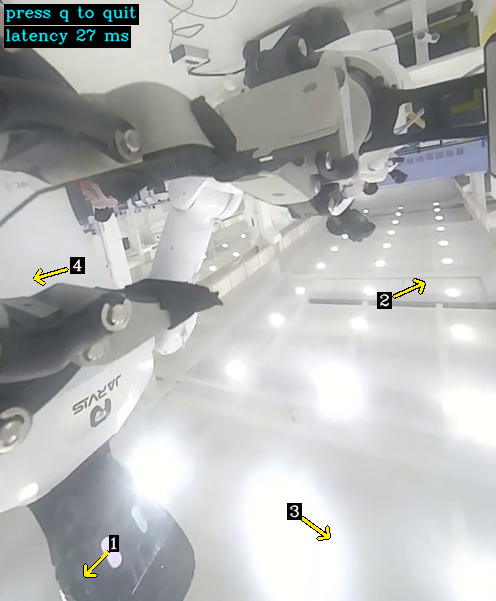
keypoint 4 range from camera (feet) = 1.2
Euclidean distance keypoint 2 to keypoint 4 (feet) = 24.6
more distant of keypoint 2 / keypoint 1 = keypoint 2
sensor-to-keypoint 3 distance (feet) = 12.3
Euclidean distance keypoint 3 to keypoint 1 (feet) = 12.5
